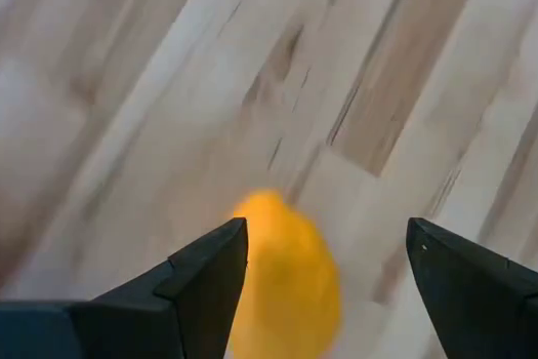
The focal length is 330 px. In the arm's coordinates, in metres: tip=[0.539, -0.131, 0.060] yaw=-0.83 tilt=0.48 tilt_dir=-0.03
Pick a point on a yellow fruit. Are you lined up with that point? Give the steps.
Yellow fruit: pixel (286, 322)
Where the gripper would land: (306, 224)
Gap right in the image ≈ -0.011 m
Gap up in the image ≈ -0.034 m
Image right, in the arm's axes = (cos(yaw), sin(yaw)) = (cos(-0.83), sin(-0.83)) = (0.675, -0.738)
Image up, in the arm's axes = (-sin(yaw), cos(yaw)) = (0.738, 0.675)
Move = gap right × image right + gap up × image up = -0.011 × (0.675, -0.738) + (-0.034) × (0.738, 0.675) = (-0.033, -0.015) m
New position = tip + move = (0.539, -0.131) + (-0.033, -0.015) = (0.506, -0.146) m
Distance to move = √((-0.033)² + (-0.015)²) = 0.036 m
Lined up (within 0.02 m)? 0.036 ≥ 0.02, so no
